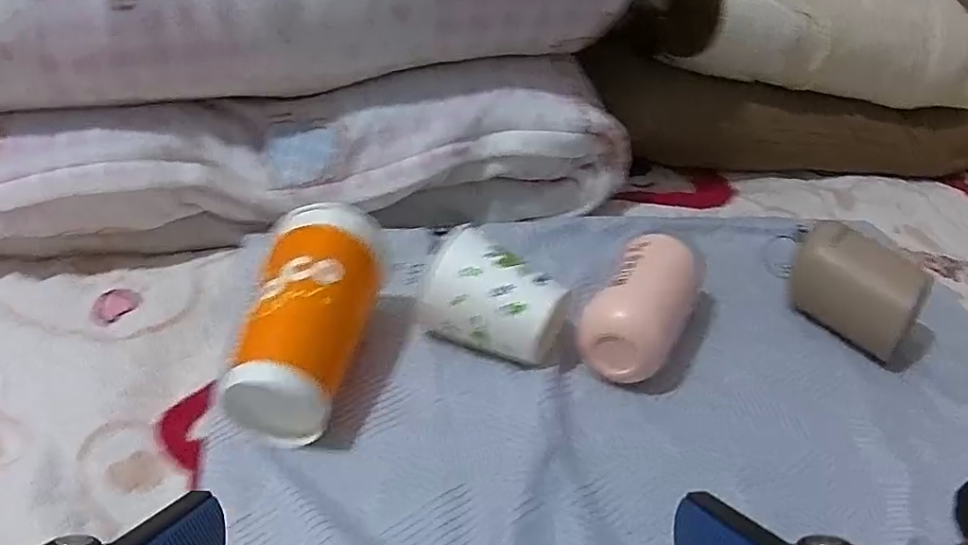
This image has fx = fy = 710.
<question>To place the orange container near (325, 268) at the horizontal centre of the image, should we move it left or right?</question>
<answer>right</answer>
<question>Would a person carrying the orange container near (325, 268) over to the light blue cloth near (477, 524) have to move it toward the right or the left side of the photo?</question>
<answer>right</answer>
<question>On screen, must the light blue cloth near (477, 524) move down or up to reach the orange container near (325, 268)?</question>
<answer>up</answer>
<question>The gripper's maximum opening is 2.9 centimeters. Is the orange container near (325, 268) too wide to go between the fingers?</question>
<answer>yes</answer>
